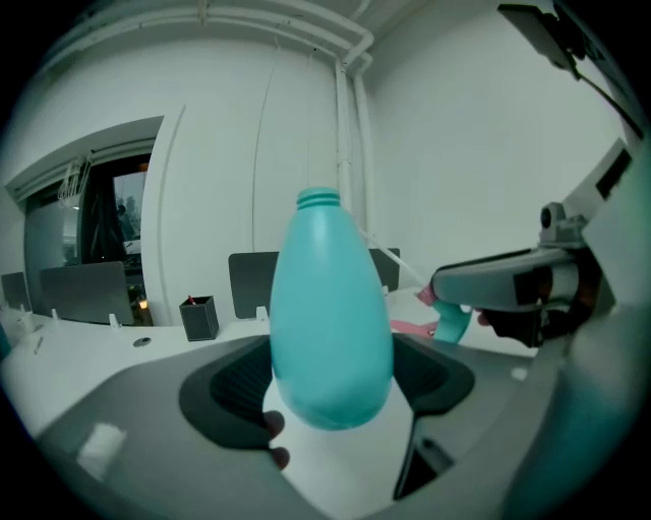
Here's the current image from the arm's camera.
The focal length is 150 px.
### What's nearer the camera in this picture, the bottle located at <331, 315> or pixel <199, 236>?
The bottle located at <331, 315>.

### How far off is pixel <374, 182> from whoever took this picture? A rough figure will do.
91 centimetres.

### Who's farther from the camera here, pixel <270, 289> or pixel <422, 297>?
Pixel <270, 289>.

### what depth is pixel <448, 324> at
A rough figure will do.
10 centimetres.

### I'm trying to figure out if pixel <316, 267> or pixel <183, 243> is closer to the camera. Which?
Pixel <316, 267>.

